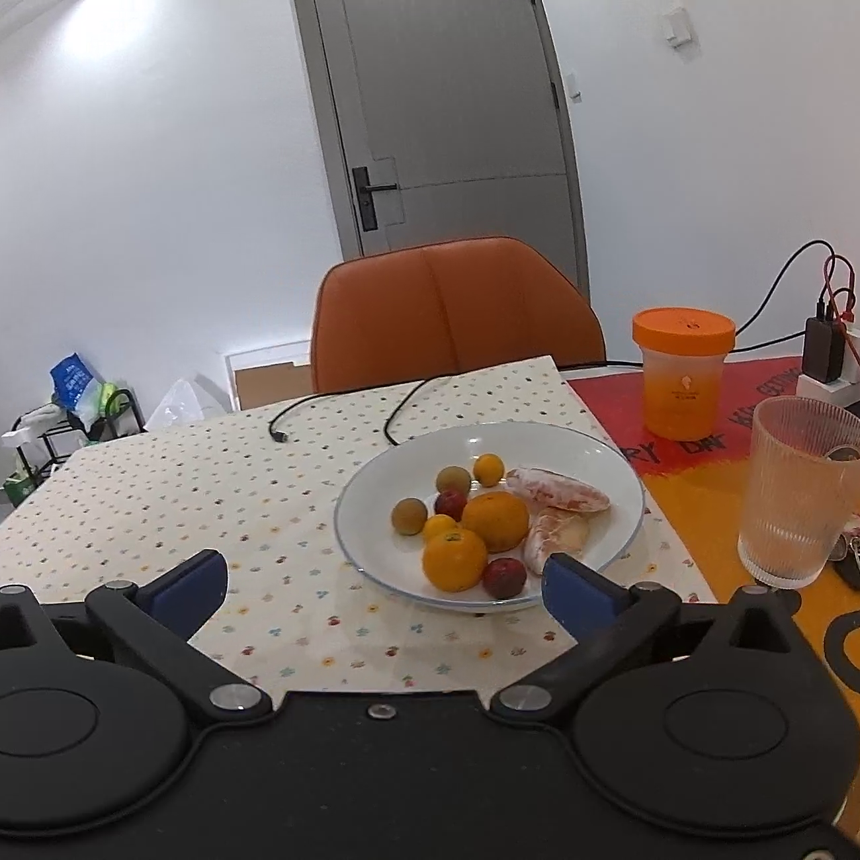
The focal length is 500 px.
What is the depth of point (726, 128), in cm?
66.3
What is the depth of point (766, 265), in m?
0.70
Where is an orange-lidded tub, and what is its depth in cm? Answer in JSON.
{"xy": [685, 344], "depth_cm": 35.8}
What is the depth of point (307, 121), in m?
1.50
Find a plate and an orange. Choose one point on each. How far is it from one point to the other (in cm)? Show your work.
Plate: pixel (406, 470), depth ≈ 39.6 cm
Orange: pixel (454, 559), depth ≈ 28.2 cm
Gap in the image plane ≈ 5.1 cm
Depth gap = 39.6 - 28.2 = 11.4 cm
Straight-line distance = sqrt(gap in the image plane^2 + depth gap^2) = sqrt(5.1^2 + 11.4^2) = 12.5 cm
